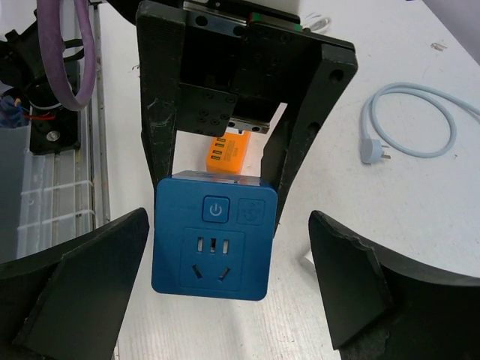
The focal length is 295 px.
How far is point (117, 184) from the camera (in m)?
0.42
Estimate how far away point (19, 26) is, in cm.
56.3
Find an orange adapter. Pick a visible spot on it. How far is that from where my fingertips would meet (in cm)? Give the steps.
Where the fingertips would meet: pixel (228, 217), depth ≈ 14.9 cm
Orange adapter: pixel (229, 152), depth ≈ 41.3 cm
Ahead = object depth − fingertip depth = 41.3 − 14.9 = 26.4 cm
Right of the fingertips ≈ -0.9 cm
Down from the fingertips ≈ -6.2 cm
Distance = √(ahead² + right² + down²) = √(26.4² + (-0.9)² + (-6.2)²) = 27.1 cm
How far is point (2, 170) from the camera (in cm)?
42.2
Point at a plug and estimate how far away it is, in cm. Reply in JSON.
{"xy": [373, 152], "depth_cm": 42.3}
